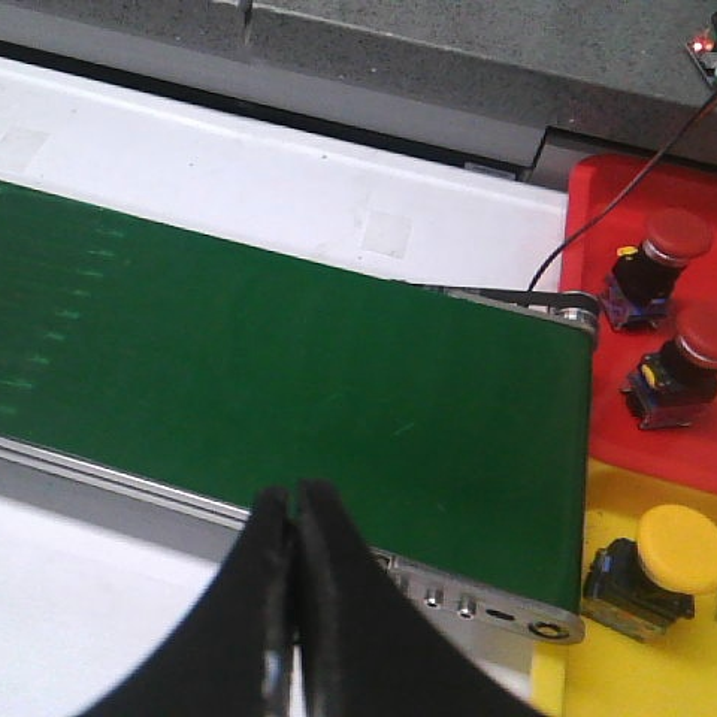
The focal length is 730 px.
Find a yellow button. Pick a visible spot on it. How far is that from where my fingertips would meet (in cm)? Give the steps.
Where the fingertips would meet: at (308, 543), depth: about 11.7 cm
Yellow button: at (684, 551), depth: about 30.3 cm
Forward = object depth - fingertip depth = 30.3 - 11.7 = 18.6 cm
Right of the fingertips: about 15.9 cm
Down from the fingertips: about 5.4 cm
Straight-line distance = sqrt(forward^2 + right^2 + down^2) = sqrt(18.6^2 + 15.9^2 + 5.4^2) = 25.1 cm
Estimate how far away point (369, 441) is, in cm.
33.5
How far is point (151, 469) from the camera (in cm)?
32.1
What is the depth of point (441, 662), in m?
0.068
